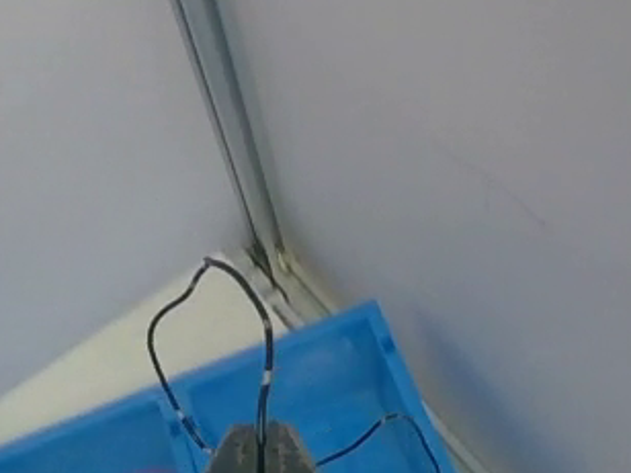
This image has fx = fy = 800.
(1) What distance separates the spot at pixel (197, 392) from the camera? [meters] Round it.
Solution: 0.53 m
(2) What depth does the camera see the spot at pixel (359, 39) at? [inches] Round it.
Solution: 16 in
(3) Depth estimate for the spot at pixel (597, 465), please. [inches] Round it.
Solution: 17 in
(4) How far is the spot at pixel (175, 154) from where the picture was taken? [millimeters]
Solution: 623 mm
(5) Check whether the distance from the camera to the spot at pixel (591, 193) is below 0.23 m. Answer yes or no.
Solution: no
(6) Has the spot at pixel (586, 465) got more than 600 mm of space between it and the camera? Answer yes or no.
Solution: no
